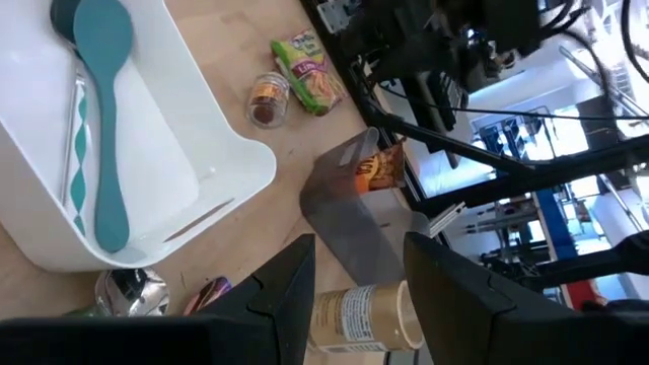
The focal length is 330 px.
### If this photo were flipped vertically, which side would the white tray at x=193, y=168 be on, left or right?
Left

### With a left-right mirroring error, which side of the gripper would the orange food packet at x=379, y=170 show up on in the camera image, right or left?
Left

